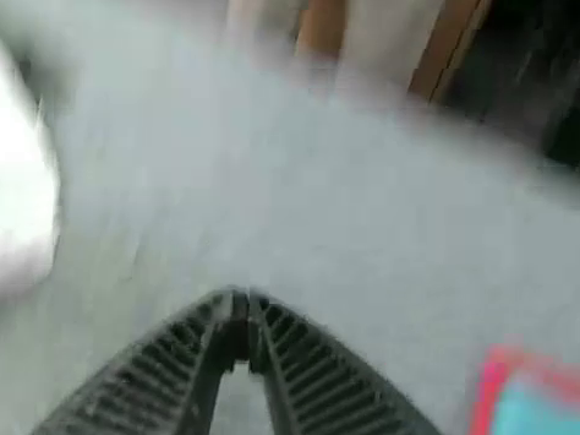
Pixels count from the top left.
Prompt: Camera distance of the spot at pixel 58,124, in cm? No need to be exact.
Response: 49 centimetres.

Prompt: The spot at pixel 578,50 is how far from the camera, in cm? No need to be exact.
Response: 137 centimetres.

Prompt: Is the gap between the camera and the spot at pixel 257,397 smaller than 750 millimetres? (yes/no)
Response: Yes.

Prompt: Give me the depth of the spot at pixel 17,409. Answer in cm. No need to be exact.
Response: 36 centimetres.

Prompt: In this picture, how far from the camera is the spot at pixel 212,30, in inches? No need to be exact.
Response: 22 inches.

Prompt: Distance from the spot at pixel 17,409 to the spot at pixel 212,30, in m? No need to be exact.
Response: 0.39 metres.

